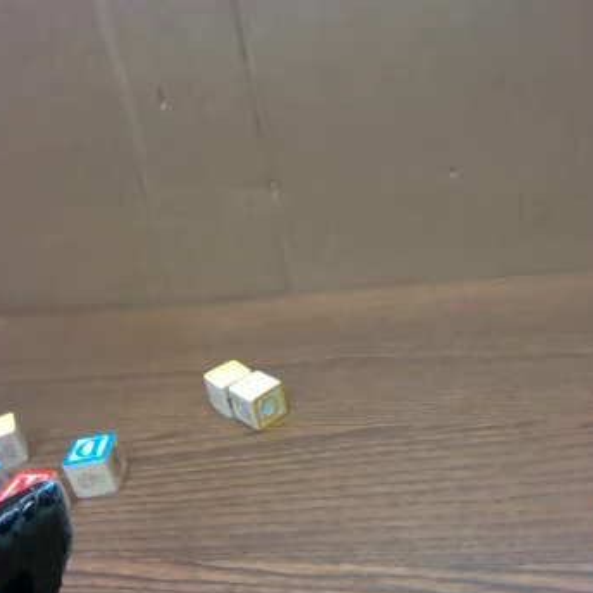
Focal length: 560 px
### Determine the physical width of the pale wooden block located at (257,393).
0.044 metres

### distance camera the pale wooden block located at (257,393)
0.424 metres

